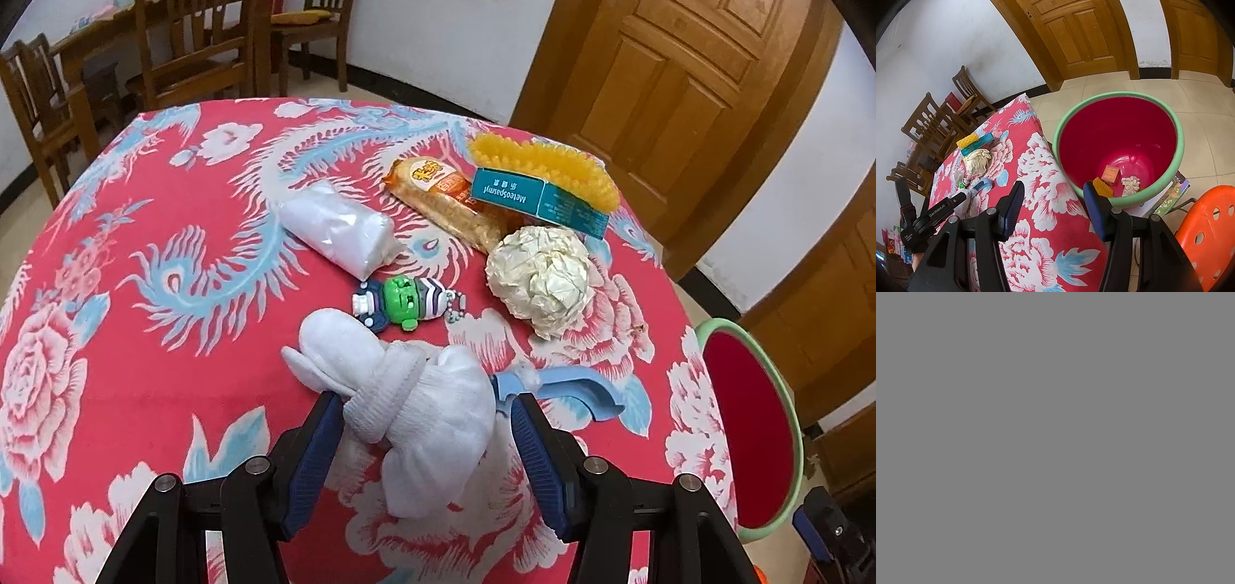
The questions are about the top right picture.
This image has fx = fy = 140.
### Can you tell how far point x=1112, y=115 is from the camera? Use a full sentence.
Point x=1112, y=115 appears at a camera distance of 32.0 cm.

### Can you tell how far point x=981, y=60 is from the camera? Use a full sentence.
Point x=981, y=60 appears at a camera distance of 126.5 cm.

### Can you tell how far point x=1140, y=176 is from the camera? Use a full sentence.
Point x=1140, y=176 appears at a camera distance of 37.2 cm.

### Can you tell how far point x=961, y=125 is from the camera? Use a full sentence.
Point x=961, y=125 appears at a camera distance of 127.1 cm.

